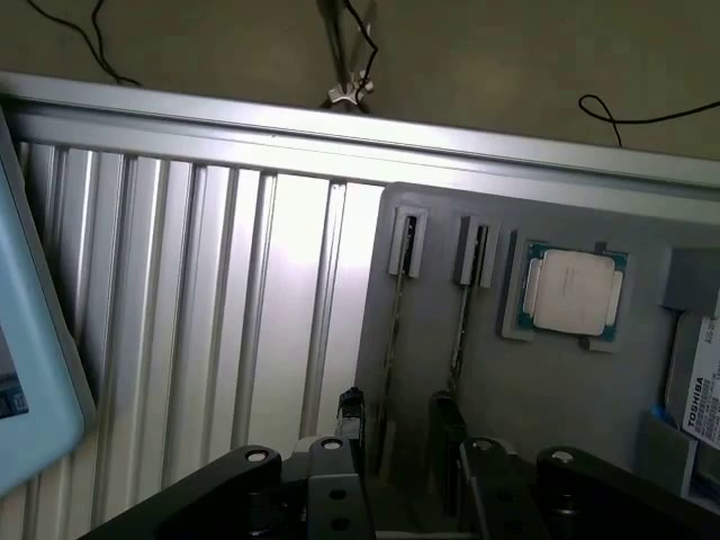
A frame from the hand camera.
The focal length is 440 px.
From the lens, the grey parts holder near (451, 339) is about 244 mm away.
Looking through the camera, the hard drive near (699, 394) is about 212 mm away.
Measured from the camera, the surface at (140, 35) is 1108 mm away.
Of the two, the surface at (241, 442) and the surface at (523, 52), the one nearest the camera is the surface at (241, 442).
In camera coordinates, the surface at (473, 66) has a depth of 1085 mm.
Measured from the camera, the square silver processor near (574, 290) is 228 mm away.
Looking through the camera, the surface at (261, 131) is about 249 mm away.
The range from the camera to the surface at (286, 171) is 249 mm.
